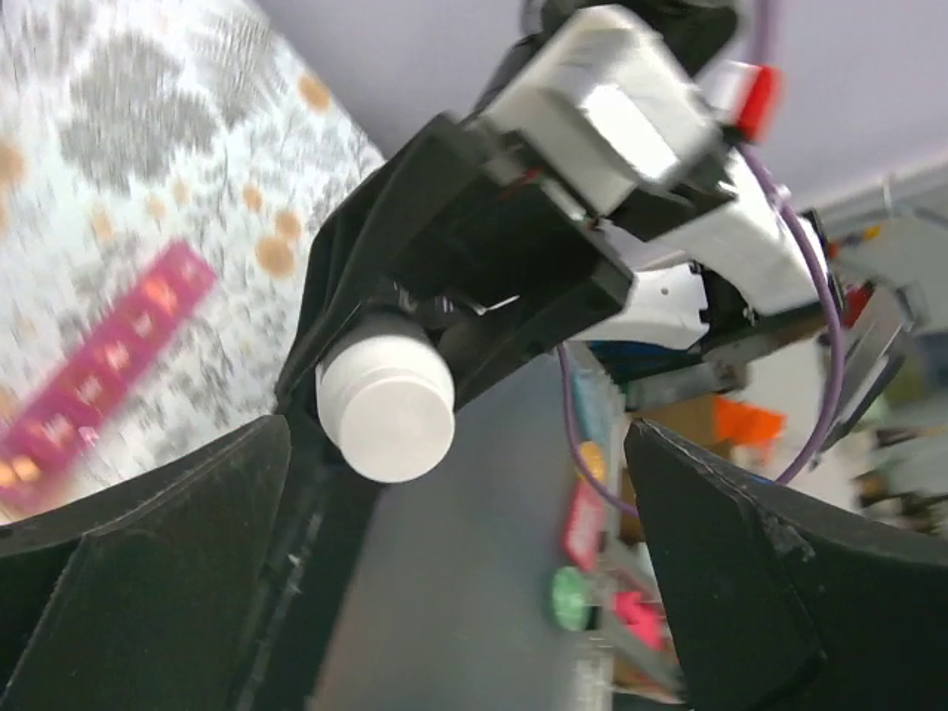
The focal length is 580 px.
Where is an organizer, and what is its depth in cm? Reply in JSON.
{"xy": [104, 371], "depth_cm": 35.6}
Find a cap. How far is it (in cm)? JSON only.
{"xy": [385, 409], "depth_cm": 18.8}
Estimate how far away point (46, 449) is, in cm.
32.4
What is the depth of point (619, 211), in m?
0.302
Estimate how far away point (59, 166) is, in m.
0.389
